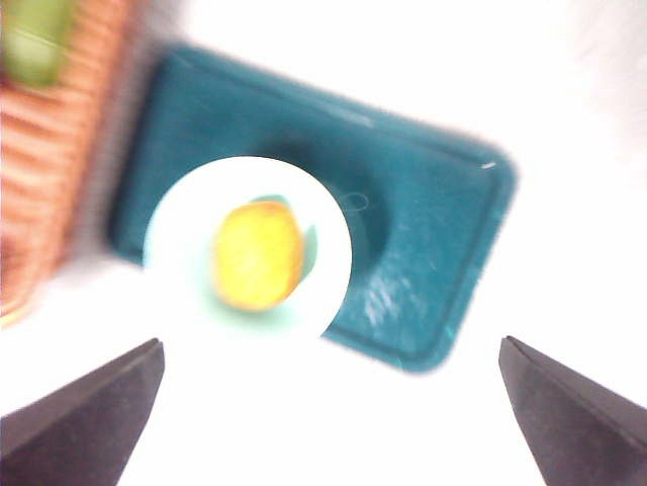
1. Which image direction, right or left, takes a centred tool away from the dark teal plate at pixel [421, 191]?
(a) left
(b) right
(a)
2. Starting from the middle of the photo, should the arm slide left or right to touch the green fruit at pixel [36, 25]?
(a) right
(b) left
(b)
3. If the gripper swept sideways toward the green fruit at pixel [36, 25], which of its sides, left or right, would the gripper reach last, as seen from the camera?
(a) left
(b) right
(a)
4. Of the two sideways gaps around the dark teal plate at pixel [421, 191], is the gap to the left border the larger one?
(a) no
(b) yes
(b)
